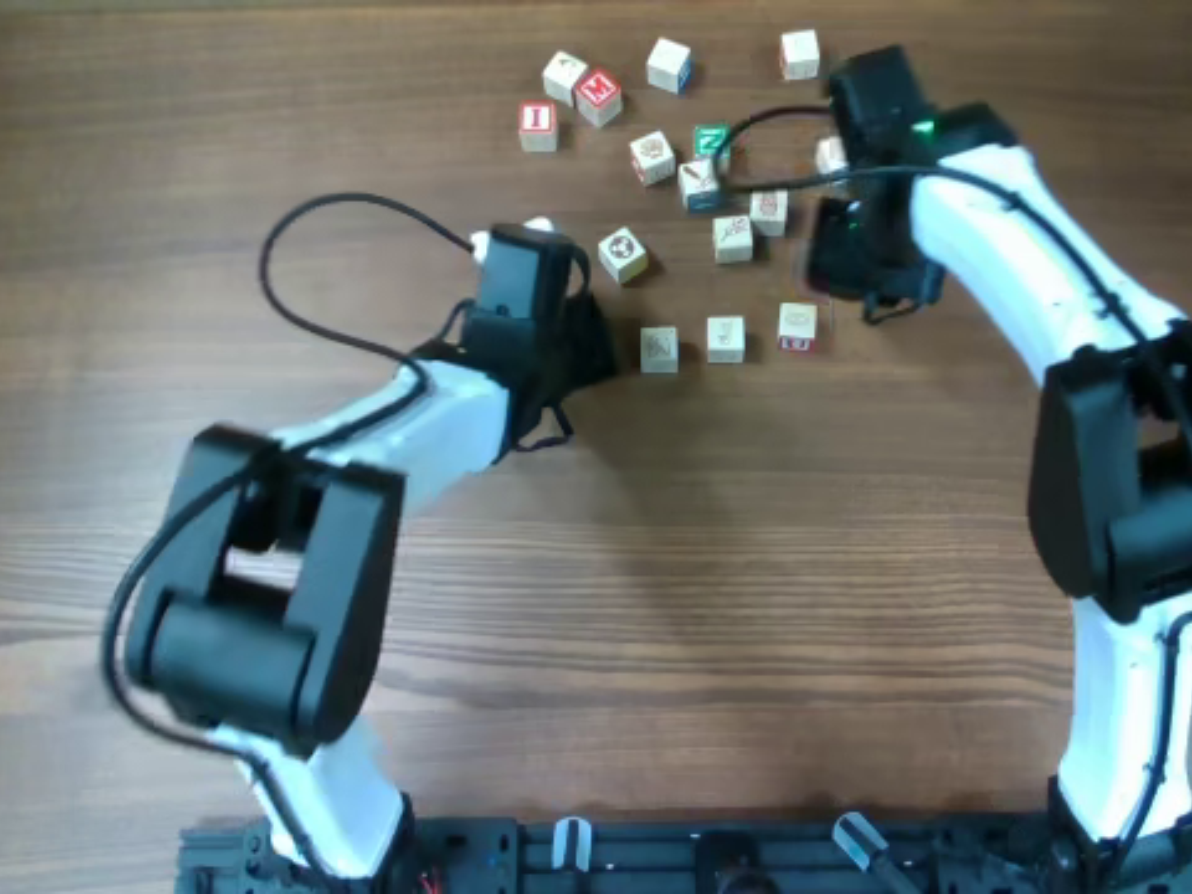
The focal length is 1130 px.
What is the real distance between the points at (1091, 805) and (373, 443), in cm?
45.6
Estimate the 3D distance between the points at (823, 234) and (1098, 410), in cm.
37.4
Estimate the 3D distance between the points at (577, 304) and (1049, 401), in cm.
41.4
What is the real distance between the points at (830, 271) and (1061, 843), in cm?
41.6
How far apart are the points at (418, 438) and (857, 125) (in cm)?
37.1
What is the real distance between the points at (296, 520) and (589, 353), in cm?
36.9
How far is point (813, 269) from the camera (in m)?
0.835
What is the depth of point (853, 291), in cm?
84.2
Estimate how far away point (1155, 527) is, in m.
0.527
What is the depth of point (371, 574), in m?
0.489
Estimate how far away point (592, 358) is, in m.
0.850
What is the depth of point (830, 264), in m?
0.836
